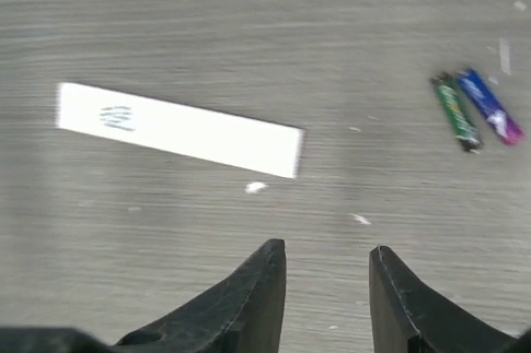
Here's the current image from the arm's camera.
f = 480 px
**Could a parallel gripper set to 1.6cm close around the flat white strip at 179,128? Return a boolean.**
False

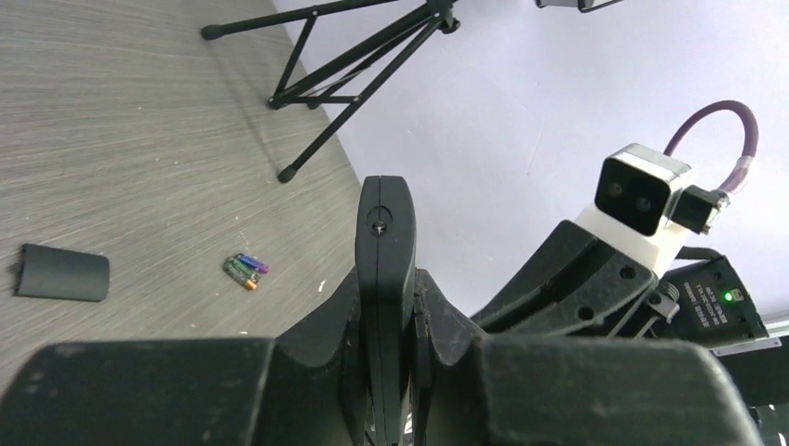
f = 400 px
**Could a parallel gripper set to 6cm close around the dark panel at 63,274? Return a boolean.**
True

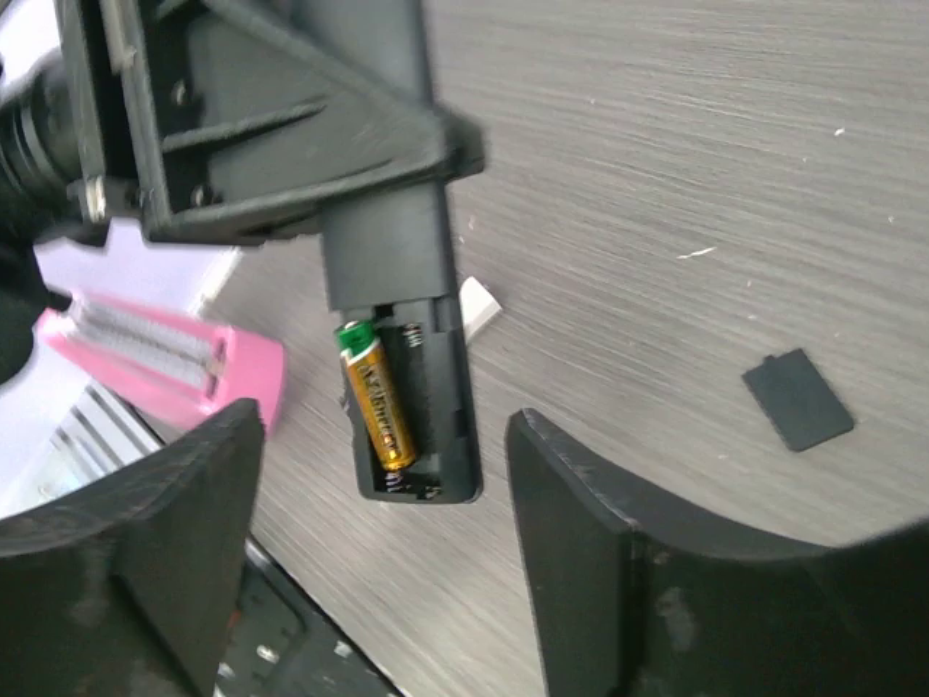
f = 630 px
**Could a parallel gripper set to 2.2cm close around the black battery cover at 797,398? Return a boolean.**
False

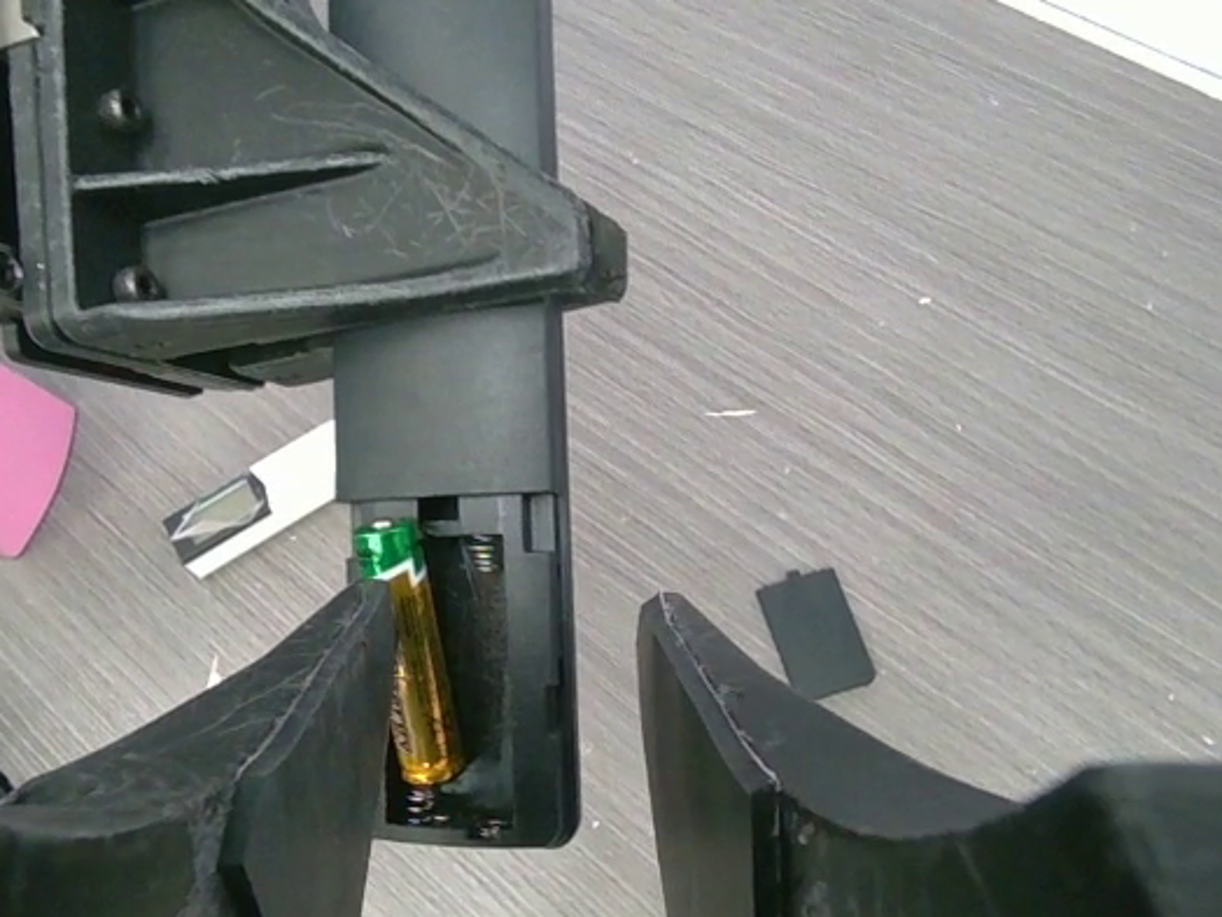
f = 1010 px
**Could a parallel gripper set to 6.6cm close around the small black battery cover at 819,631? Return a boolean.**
True

